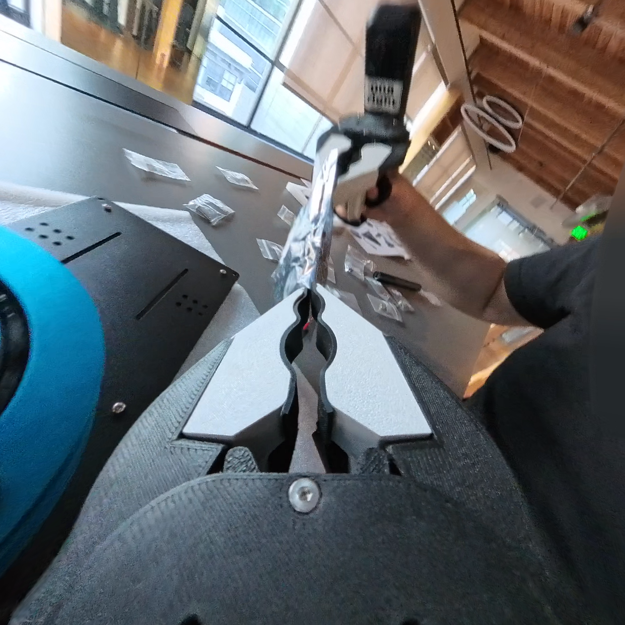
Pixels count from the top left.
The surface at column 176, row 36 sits 2.66 m from the camera.
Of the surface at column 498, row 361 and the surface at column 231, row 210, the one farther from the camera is the surface at column 498, row 361.
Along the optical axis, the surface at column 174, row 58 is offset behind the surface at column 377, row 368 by 2.68 m.
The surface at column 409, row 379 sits 0.08 m from the camera.
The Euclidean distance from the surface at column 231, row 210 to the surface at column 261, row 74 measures 4.23 m.
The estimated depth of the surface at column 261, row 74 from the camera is 3.37 m.
